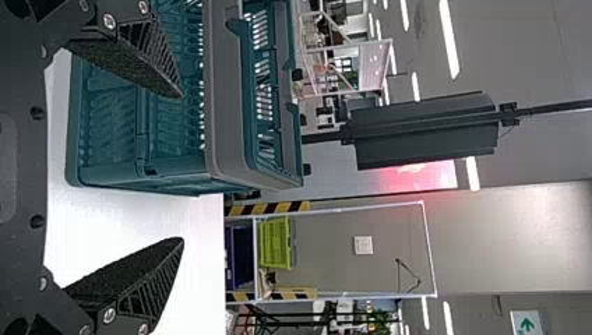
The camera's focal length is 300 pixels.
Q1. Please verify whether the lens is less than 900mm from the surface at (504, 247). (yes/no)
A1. no

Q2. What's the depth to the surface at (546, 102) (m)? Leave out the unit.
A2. 2.438

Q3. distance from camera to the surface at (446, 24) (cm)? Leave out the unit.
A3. 426.2

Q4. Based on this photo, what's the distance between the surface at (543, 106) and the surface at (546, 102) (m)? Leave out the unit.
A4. 1.362

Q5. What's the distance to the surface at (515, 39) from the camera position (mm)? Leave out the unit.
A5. 2842

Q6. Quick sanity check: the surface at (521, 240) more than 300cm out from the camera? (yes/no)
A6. no

